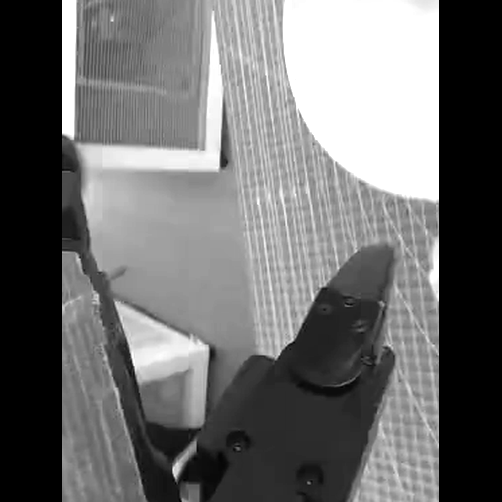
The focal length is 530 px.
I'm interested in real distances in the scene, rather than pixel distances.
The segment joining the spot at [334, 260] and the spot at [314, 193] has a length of 2 in.
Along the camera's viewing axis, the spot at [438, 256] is 13 in out.
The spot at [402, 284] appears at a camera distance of 15 in.
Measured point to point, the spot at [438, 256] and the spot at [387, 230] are 3 in apart.
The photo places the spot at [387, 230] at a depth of 15 in.
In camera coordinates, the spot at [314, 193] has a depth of 17 in.
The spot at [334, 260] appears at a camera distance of 17 in.
